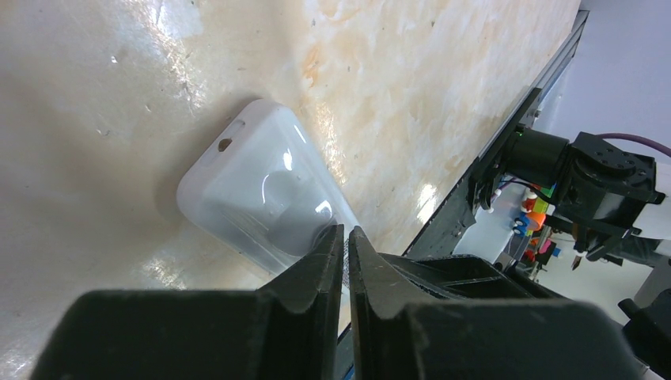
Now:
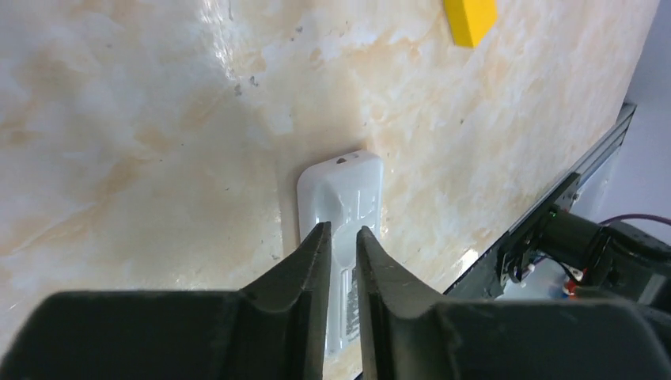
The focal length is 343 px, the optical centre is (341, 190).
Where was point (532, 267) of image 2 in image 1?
[498, 192]
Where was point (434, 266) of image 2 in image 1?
[410, 204]
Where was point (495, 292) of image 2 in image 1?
[468, 222]
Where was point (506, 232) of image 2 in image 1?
[476, 158]
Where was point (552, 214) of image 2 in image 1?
[519, 133]
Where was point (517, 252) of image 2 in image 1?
[488, 178]
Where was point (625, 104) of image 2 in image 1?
[580, 10]
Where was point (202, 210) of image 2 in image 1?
[70, 172]
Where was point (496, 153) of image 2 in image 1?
[468, 66]
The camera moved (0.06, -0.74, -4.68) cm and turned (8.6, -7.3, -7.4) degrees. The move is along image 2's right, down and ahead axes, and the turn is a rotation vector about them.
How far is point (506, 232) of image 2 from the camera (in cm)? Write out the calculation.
Match in image 1: (476, 158)
Lens distortion: small
Corrected for the turn = (476, 158) rotated by (-8.6, 7.3, 7.4) degrees = (529, 231)
Disparity in x = 529 - 506 = 23 px
Pixels from centre = 529 - 341 = 188 px
Depth = (focal length × move right - pixels from centre × move ahead) / disparity = (343 × 0.06 - 188 × (-4.68)) / 23 = (20.58 - (-879.84)) / 23 = 900.42 / 23 = 39.1 cm
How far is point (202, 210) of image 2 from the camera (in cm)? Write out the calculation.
Match in image 1: (70, 172)
Lens distortion: small
Corrected for the turn = (70, 172) rotated by (-8.6, 7.3, 7.4) degrees = (136, 194)
Disparity in x = 136 - 202 = -66 px
Pixels from centre = 136 - 341 = -205 px
Depth = (focal length × move right - pixels from centre × move ahead) / disparity = (343 × 0.06 - (-205) × (-4.68)) / (-66) = (20.58 - 959.4) / (-66) = -938.82 / (-66) = 14.2 cm
